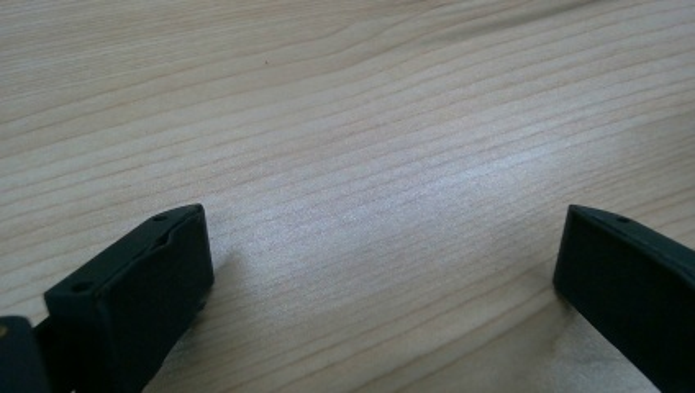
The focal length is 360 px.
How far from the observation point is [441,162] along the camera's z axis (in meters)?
0.115

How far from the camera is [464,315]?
0.310 feet

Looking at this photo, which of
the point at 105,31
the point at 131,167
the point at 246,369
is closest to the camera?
the point at 246,369

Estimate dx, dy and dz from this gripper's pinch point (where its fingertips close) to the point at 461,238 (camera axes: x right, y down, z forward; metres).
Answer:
(0.024, 0.005, -0.010)

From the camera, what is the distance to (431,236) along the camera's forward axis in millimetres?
104

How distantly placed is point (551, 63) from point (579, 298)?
95 mm

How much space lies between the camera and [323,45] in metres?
0.138

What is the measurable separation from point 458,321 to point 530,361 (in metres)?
0.020

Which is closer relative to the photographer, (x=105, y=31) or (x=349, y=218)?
(x=349, y=218)

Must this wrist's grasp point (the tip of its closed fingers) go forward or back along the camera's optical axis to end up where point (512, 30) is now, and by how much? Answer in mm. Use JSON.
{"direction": "forward", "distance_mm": 28}

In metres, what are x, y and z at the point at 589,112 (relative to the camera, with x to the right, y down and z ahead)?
(0.085, -0.030, 0.124)

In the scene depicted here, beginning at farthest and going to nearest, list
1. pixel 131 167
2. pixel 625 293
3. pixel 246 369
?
1. pixel 131 167
2. pixel 246 369
3. pixel 625 293

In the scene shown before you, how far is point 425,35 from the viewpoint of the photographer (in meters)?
0.140

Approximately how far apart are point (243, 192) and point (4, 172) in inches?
3.05

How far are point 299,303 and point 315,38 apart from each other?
10.1 centimetres

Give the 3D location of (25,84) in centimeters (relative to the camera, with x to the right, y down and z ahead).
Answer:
(-11.7, -4.1, 12.8)

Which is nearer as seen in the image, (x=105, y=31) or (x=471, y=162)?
(x=471, y=162)

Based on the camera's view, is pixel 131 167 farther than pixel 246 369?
Yes

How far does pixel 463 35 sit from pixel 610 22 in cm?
6.2

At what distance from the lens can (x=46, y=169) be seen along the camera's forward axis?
0.371 ft

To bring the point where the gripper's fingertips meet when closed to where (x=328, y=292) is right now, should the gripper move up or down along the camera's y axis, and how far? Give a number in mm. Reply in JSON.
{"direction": "down", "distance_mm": 19}

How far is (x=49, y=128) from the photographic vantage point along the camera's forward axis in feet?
0.394

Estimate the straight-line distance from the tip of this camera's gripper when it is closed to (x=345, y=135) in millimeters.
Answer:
31

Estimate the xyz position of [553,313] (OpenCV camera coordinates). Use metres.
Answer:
(0.055, 0.031, 0.095)

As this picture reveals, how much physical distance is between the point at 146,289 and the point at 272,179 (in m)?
0.055

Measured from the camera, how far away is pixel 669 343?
6.1 cm

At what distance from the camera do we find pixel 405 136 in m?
0.119
